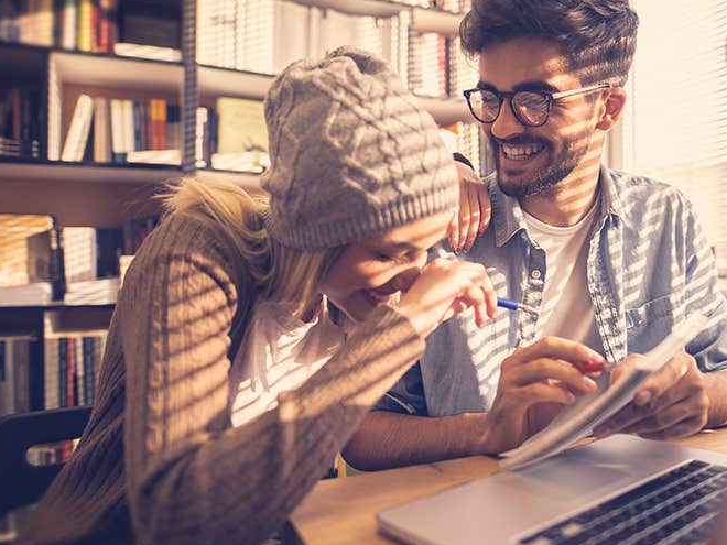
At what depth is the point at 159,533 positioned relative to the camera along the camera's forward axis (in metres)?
0.63

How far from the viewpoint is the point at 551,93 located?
1259 mm

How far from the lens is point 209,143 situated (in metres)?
2.40

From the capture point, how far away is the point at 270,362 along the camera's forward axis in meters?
1.06

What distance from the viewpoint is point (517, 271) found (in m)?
1.26

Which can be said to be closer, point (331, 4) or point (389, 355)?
point (389, 355)

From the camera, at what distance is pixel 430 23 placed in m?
2.70

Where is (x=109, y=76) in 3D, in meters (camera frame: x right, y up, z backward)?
(-0.90, 0.71, -2.44)

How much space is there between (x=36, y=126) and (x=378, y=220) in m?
1.90

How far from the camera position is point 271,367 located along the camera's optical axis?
3.48ft

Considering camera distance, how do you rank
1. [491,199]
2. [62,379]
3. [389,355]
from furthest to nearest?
[62,379], [491,199], [389,355]

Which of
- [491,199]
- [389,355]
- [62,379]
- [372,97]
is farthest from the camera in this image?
[62,379]

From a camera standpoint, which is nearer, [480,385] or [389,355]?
[389,355]

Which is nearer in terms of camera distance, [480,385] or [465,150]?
[480,385]

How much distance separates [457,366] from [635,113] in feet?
5.98

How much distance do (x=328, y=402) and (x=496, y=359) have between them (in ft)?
1.98

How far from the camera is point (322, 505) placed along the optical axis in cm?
68

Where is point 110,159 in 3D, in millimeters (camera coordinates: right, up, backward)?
(-875, 402, -2385)

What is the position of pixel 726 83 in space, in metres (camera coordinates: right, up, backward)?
(1.26, 0.66, -2.01)

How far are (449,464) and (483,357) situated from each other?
416 millimetres

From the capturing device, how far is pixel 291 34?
2.44 metres

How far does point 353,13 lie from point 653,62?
4.10ft

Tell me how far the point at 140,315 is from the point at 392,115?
0.42 metres
